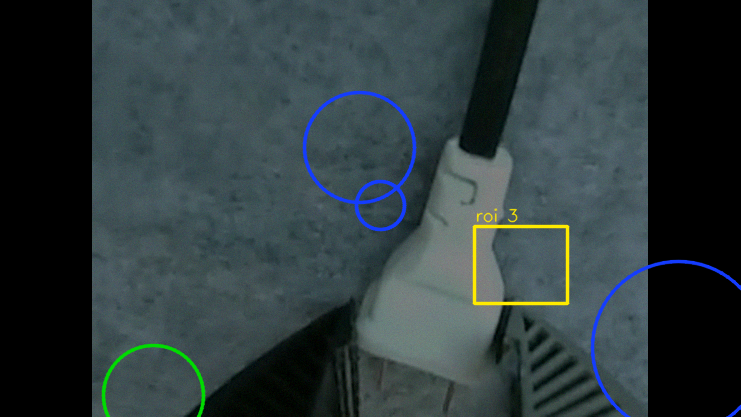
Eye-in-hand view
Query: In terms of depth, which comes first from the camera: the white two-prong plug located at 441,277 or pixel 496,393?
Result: Weighing the white two-prong plug located at 441,277 against pixel 496,393 for camera distance, the nearer is the white two-prong plug located at 441,277.
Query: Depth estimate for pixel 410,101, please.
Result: In this image, the depth of pixel 410,101 is roughly 3.9 inches.
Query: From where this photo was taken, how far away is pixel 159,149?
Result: The camera's distance to pixel 159,149 comes out to 4.2 inches.
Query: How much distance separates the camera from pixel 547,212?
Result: Looking through the camera, pixel 547,212 is about 4.2 inches away.
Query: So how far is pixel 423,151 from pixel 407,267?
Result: The Euclidean distance from pixel 423,151 to pixel 407,267 measures 0.7 inches.
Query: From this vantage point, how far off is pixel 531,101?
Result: The image puts pixel 531,101 at a depth of 3.8 inches.
